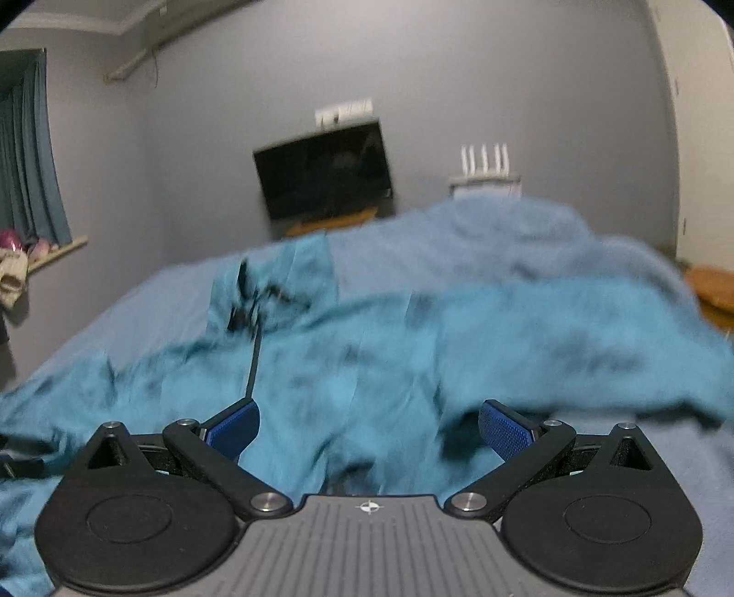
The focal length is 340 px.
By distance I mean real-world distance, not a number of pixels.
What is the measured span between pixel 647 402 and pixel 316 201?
1.941m

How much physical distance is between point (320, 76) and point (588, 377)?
7.229 feet

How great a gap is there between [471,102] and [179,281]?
1806 millimetres

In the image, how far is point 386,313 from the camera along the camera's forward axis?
1.815 feet

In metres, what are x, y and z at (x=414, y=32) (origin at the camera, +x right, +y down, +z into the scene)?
(0.267, -1.735, 1.522)

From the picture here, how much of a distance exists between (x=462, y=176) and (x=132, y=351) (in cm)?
184.3

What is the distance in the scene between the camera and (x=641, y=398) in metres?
0.216

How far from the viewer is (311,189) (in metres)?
1.874

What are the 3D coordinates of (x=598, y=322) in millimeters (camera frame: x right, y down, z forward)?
(283, 0, 361)

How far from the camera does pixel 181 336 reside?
696 millimetres

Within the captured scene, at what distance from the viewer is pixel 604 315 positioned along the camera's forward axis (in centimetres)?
37.0

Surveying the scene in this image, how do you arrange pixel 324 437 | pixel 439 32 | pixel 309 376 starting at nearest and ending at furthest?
pixel 324 437 < pixel 309 376 < pixel 439 32

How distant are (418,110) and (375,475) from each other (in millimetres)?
2010

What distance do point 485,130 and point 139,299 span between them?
196.0cm

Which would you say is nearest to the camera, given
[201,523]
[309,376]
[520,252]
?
[201,523]

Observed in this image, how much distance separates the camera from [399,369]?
0.450 metres

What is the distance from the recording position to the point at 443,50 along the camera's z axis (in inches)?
61.00

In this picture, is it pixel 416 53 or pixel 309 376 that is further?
pixel 416 53

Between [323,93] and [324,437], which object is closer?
[324,437]

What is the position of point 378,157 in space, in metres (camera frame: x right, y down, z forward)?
(0.046, -0.906, 1.756)

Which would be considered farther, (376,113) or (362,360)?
(376,113)

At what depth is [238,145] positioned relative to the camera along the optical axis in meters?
1.976

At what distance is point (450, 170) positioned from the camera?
1868 mm
